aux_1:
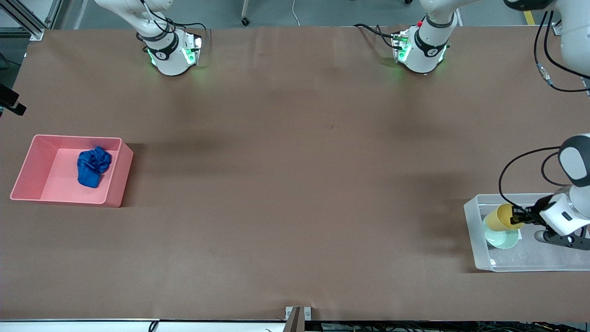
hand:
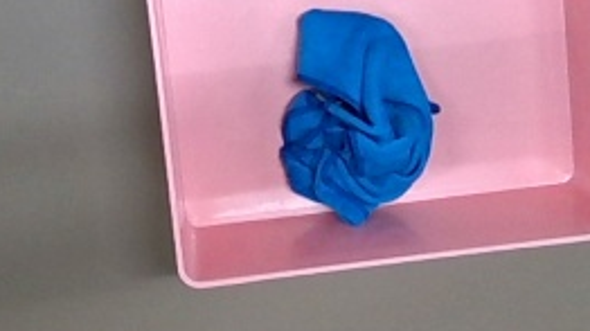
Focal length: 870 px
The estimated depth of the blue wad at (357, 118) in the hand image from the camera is 60.5cm.
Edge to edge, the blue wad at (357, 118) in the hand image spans 10.5cm.
